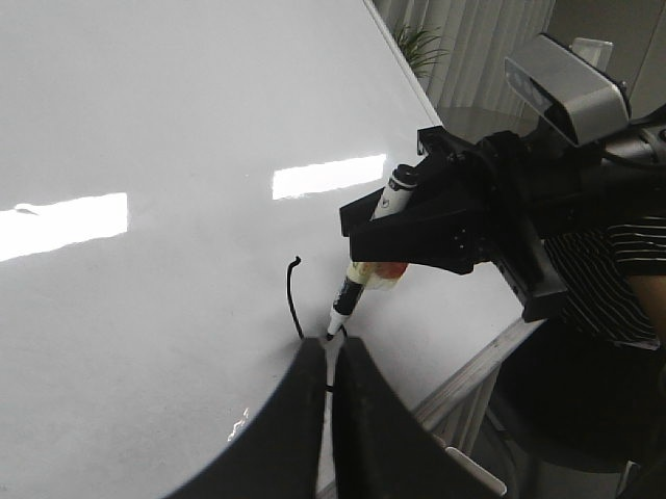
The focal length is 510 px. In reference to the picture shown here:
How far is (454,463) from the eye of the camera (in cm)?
6.9

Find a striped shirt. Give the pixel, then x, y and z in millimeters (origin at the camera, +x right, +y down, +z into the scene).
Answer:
[613, 282], at (502, 96, 930)

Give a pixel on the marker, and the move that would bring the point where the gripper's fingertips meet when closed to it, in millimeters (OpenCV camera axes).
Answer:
[348, 297], offset (10, 14, 229)

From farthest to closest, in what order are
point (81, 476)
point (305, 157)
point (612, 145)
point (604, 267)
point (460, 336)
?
point (604, 267) → point (460, 336) → point (305, 157) → point (612, 145) → point (81, 476)

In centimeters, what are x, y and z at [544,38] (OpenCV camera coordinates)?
(11.3, -10.2, 27.8)

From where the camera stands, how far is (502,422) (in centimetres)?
113.6

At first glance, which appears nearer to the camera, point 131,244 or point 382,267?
point 131,244

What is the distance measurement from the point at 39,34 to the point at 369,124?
0.991 feet

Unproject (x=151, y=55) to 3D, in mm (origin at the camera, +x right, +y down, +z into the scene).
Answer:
(-124, -118, 352)

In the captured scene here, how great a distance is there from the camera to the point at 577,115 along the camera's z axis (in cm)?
24.2

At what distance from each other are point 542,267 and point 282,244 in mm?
174

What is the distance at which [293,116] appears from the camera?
439 millimetres

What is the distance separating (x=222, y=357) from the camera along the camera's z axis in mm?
291

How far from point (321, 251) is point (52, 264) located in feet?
0.61

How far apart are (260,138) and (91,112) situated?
128 mm

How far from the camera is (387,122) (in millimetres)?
544

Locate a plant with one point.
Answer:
(421, 41)

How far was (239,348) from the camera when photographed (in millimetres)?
301

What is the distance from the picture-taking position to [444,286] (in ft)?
1.58

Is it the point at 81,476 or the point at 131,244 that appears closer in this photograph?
the point at 81,476
